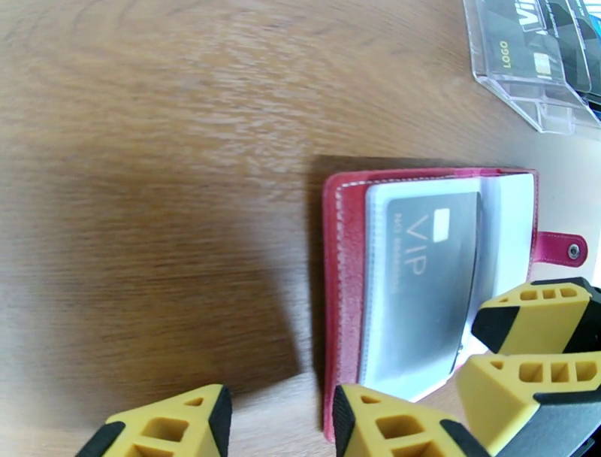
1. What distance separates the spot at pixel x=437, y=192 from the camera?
Roughly 3.9 in
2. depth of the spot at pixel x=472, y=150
Roughly 4.4 in
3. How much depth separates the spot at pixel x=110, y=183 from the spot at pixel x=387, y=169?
Roughly 1.2 in
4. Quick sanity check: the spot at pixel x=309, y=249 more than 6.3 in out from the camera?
No
